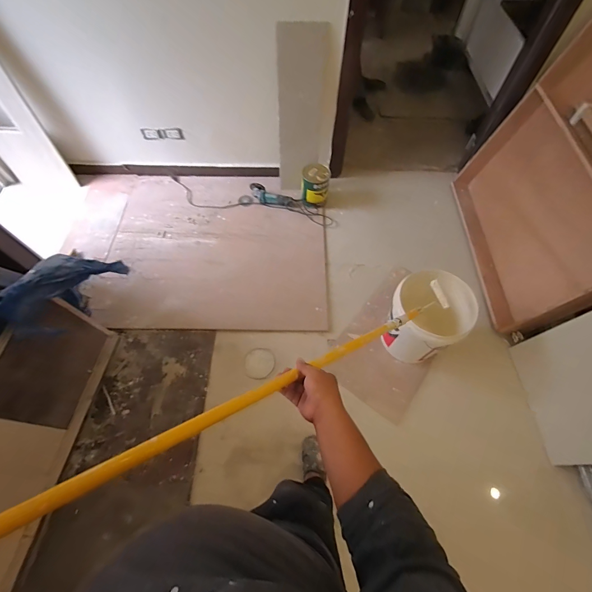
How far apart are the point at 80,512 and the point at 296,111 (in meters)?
1.945

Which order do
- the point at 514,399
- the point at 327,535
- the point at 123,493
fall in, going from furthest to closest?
the point at 514,399 > the point at 123,493 > the point at 327,535

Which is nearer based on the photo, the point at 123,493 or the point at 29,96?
the point at 123,493

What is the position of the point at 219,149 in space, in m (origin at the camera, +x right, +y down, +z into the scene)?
(-0.476, -0.909, 1.947)

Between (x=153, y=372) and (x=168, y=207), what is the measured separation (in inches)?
38.82

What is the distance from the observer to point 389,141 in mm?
2453

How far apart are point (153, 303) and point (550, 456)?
1890mm

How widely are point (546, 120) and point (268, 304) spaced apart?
1.651m

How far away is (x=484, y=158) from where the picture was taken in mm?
1838

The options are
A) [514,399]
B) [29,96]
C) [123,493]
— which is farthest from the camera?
[29,96]

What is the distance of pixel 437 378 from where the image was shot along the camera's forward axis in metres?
1.728

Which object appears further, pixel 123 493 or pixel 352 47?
pixel 352 47

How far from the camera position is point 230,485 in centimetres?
123.4

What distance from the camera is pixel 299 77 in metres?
1.453

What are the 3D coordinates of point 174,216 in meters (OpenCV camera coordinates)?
(-0.714, -0.468, 1.831)

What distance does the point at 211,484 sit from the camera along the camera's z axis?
1.223 metres

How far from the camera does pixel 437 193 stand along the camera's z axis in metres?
1.896

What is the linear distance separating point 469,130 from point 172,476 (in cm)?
266.9

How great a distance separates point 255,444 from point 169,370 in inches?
19.88

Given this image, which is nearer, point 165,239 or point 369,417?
point 369,417

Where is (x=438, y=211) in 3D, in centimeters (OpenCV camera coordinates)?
(83.3, -49.6, 182.6)

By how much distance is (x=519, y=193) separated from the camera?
5.428 feet

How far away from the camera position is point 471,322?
116.1 cm
